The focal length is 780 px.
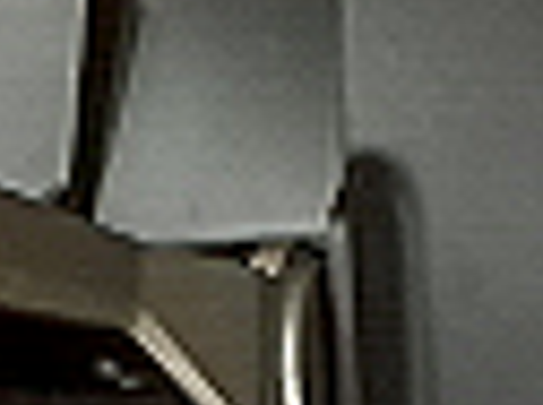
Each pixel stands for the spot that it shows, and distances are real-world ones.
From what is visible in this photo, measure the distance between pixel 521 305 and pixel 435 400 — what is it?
0.06 meters

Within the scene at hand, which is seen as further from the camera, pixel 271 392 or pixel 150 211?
pixel 150 211

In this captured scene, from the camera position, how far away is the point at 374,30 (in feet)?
1.50

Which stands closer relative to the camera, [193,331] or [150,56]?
[193,331]

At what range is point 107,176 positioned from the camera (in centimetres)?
53.4

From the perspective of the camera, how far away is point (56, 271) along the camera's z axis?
0.24m

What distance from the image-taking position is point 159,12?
1.879 feet

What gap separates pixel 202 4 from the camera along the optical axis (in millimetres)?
561

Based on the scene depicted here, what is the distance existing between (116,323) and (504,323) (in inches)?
8.14

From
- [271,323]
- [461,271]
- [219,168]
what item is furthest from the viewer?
[219,168]

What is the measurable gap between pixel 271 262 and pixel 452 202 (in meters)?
0.11

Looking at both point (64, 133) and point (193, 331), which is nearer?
point (193, 331)

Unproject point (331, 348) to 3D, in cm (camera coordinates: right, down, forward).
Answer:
(2.9, 7.1, 38.6)

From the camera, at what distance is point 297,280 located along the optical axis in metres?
0.36

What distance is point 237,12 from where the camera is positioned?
547mm

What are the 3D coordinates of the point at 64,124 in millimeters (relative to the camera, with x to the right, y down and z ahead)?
(-141, -53, 524)

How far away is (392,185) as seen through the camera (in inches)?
16.89

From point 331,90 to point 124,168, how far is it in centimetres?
15.3

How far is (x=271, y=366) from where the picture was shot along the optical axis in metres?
0.35

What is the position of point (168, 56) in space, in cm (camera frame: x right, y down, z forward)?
(-7.5, -10.6, 55.4)

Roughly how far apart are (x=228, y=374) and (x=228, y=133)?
0.22 meters

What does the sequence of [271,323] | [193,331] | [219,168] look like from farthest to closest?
[219,168], [271,323], [193,331]

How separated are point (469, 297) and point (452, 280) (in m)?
0.01
